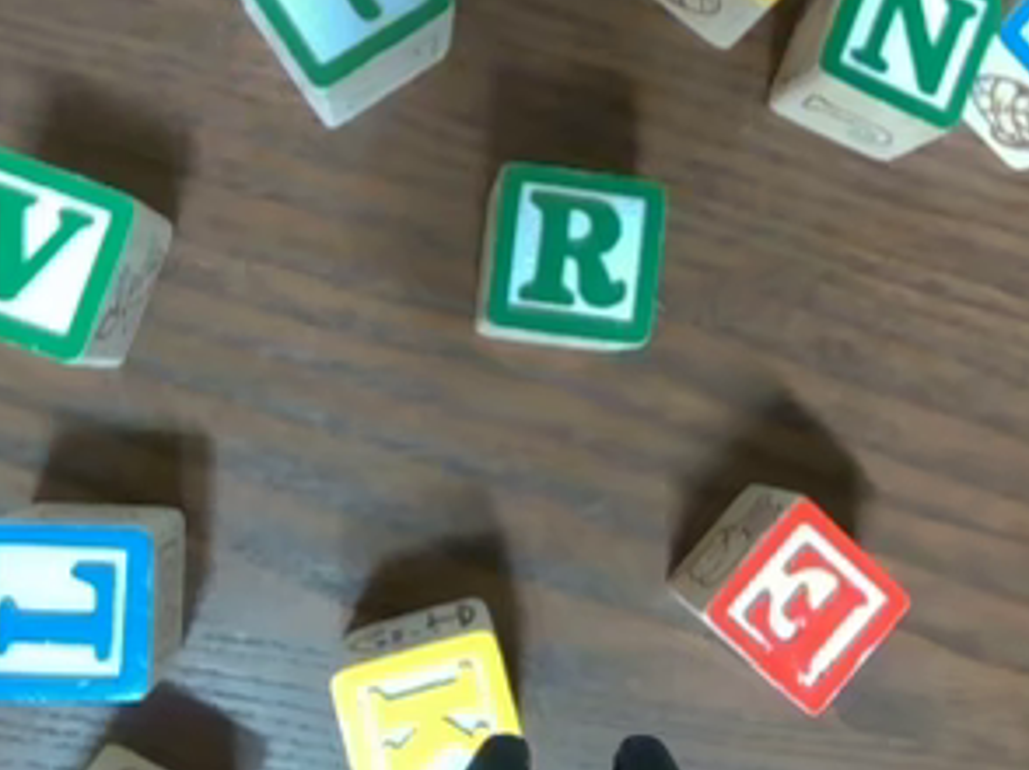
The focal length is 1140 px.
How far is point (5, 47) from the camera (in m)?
0.218
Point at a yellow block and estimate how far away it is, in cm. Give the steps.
Pixel: (425, 698)
Endpoints: (346, 755), (514, 707)
Size in the image = sqrt((514 - 346)**2 + (755 - 707)**2) = 175 px
True size ~ 3.0 cm
Depth = focal length * true size / size in the image = 1140 * 3.0 / 175 = 19.5 cm
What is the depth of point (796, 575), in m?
0.209
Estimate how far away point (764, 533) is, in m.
0.210
